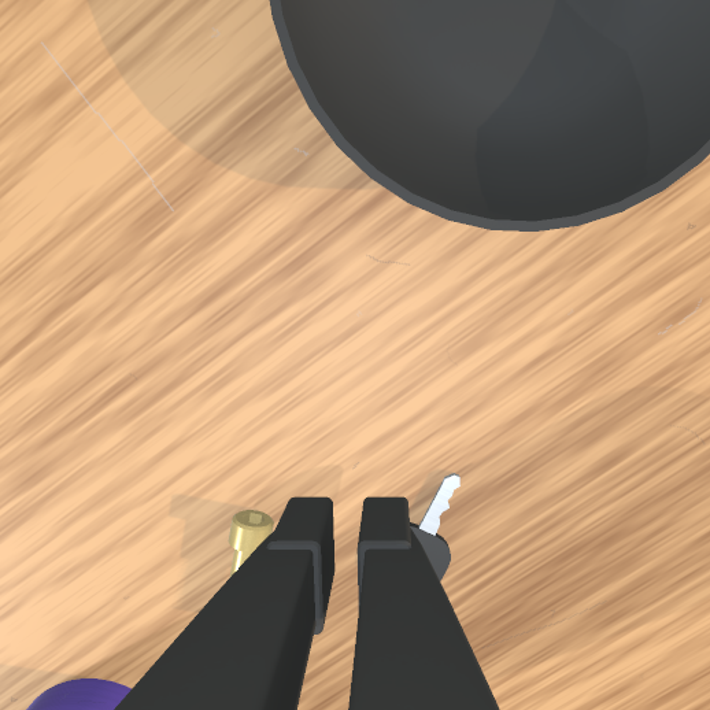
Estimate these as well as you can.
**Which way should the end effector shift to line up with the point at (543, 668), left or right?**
right

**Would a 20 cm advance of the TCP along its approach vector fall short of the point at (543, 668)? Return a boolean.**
false

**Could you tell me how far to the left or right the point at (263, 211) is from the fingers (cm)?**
3.6 cm to the left

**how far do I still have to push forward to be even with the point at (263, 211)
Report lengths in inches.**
3.5 in

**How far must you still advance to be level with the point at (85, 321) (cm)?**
9.0 cm

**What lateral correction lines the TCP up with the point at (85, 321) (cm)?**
10.3 cm to the left

